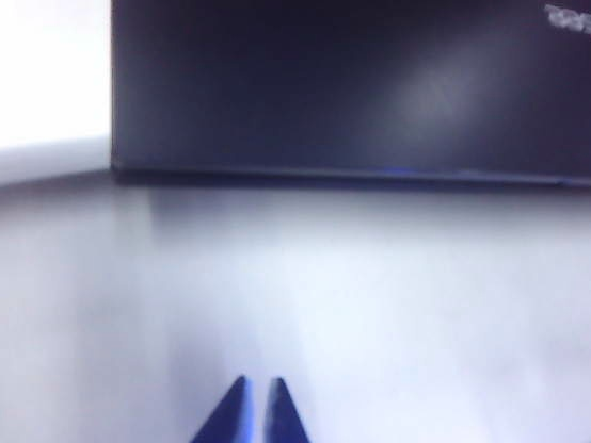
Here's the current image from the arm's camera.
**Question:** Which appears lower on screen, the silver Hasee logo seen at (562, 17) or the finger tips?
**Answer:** the finger tips

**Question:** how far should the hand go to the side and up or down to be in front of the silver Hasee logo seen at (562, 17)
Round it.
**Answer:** right by 0.11 m, then up by 0.04 m

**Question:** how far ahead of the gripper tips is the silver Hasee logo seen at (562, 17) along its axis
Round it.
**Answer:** around 0.15 m

